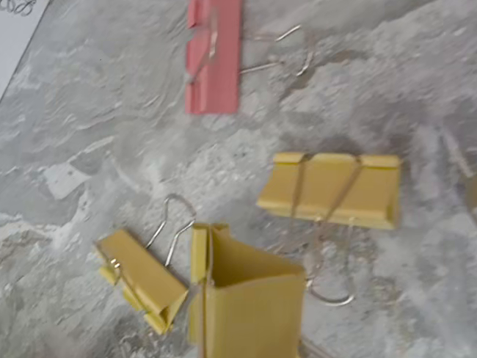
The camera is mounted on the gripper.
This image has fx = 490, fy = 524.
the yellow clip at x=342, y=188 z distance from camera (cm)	18.9
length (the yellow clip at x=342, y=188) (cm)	5.2
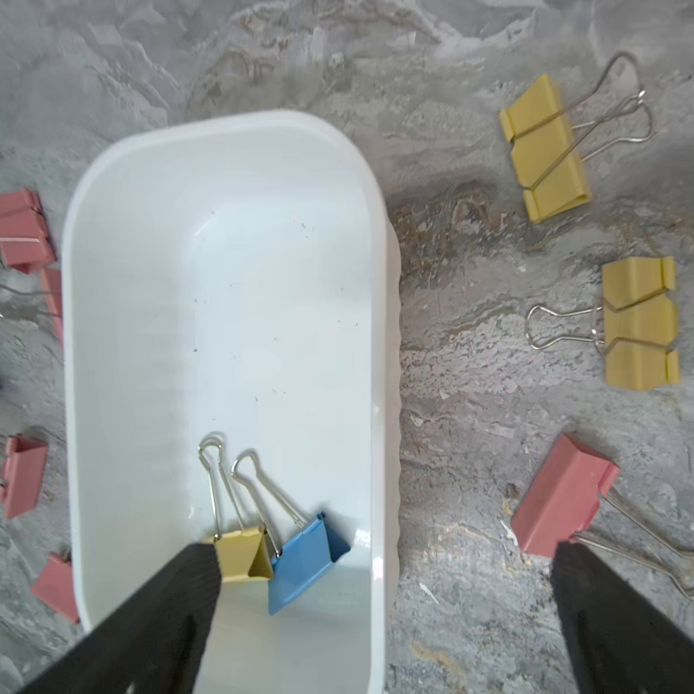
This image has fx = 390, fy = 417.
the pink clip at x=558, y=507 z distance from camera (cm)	17.2
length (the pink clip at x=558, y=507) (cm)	5.2
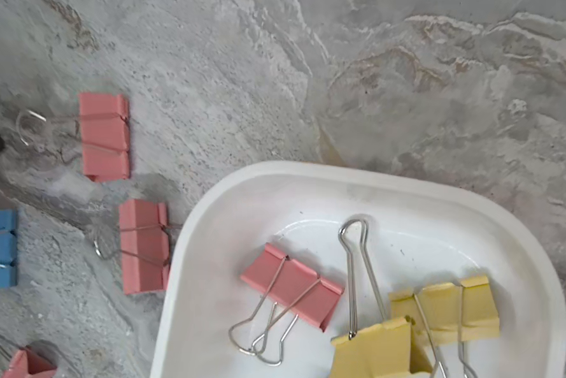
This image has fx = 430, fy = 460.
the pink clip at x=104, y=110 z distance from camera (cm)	27.2
